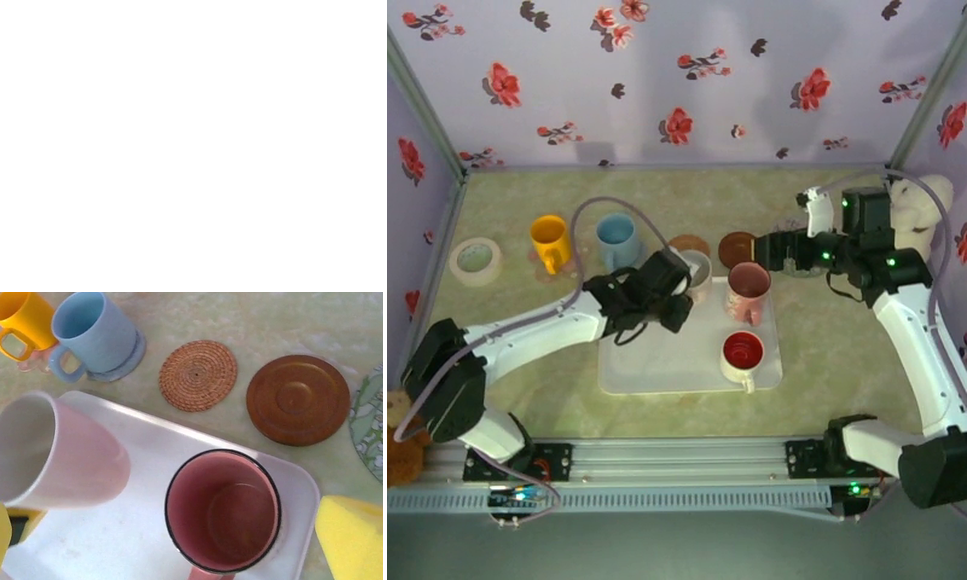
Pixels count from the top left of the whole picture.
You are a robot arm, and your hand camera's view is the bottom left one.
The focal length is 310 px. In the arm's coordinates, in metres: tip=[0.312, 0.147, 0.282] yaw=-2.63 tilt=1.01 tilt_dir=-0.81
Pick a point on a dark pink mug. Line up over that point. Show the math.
Dark pink mug: pixel (222, 512)
Going straight down, the gripper lands at: (260, 552)
Offset right in the image ≈ -0.033 m
Offset up in the image ≈ 0.041 m
Image right, in the arm's axes = (cos(yaw), sin(yaw)) = (cos(-2.63), sin(-2.63)) = (-0.872, -0.490)
Image up, in the arm's axes = (-sin(yaw), cos(yaw)) = (0.490, -0.872)
Move = offset right × image right + offset up × image up = -0.033 × (-0.872, -0.490) + 0.041 × (0.490, -0.872) = (0.049, -0.020) m
New position = tip + move = (0.312, 0.147) + (0.049, -0.020) = (0.361, 0.127) m
Distance to move = √(0.049² + (-0.020)²) = 0.053 m
Lined up already (within 0.02 m)? 0.053 ≥ 0.02, so no
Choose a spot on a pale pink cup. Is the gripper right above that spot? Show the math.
Pale pink cup: pixel (59, 456)
Going straight down, the gripper lands at: (260, 552)
Offset right in the image ≈ -0.095 m
Offset up in the image ≈ 0.051 m
Image right, in the arm's axes = (cos(yaw), sin(yaw)) = (cos(-2.63), sin(-2.63)) = (-0.872, -0.490)
Image up, in the arm's axes = (-sin(yaw), cos(yaw)) = (0.490, -0.872)
Move = offset right × image right + offset up × image up = -0.095 × (-0.872, -0.490) + 0.051 × (0.490, -0.872) = (0.108, 0.002) m
New position = tip + move = (0.312, 0.147) + (0.108, 0.002) = (0.420, 0.149) m
Distance to move = √(0.108² + 0.002²) = 0.108 m
Lined up (within 0.02 m)? 0.108 ≥ 0.02, so no
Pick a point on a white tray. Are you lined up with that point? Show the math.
White tray: pixel (126, 539)
Going straight down, the gripper lands at: (260, 552)
Offset right in the image ≈ -0.151 m
Offset up in the image ≈ 0.019 m
Image right, in the arm's axes = (cos(yaw), sin(yaw)) = (cos(-2.63), sin(-2.63)) = (-0.872, -0.490)
Image up, in the arm's axes = (-sin(yaw), cos(yaw)) = (0.490, -0.872)
Move = offset right × image right + offset up × image up = -0.151 × (-0.872, -0.490) + 0.019 × (0.490, -0.872) = (0.141, 0.057) m
New position = tip + move = (0.312, 0.147) + (0.141, 0.057) = (0.453, 0.204) m
Distance to move = √(0.141² + 0.057²) = 0.152 m
Lined up (within 0.02 m)? 0.152 ≥ 0.02, so no
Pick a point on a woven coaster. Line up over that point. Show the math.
Woven coaster: pixel (198, 376)
Going straight down, the gripper lands at: (260, 552)
Offset right in the image ≈ -0.044 m
Offset up in the image ≈ 0.214 m
Image right, in the arm's axes = (cos(yaw), sin(yaw)) = (cos(-2.63), sin(-2.63)) = (-0.872, -0.490)
Image up, in the arm's axes = (-sin(yaw), cos(yaw)) = (0.490, -0.872)
Move = offset right × image right + offset up × image up = -0.044 × (-0.872, -0.490) + 0.214 × (0.490, -0.872) = (0.143, -0.165) m
New position = tip + move = (0.312, 0.147) + (0.143, -0.165) = (0.455, -0.018) m
Distance to move = √(0.143² + (-0.165)²) = 0.218 m
Lined up already (within 0.02 m)? 0.218 ≥ 0.02, so no
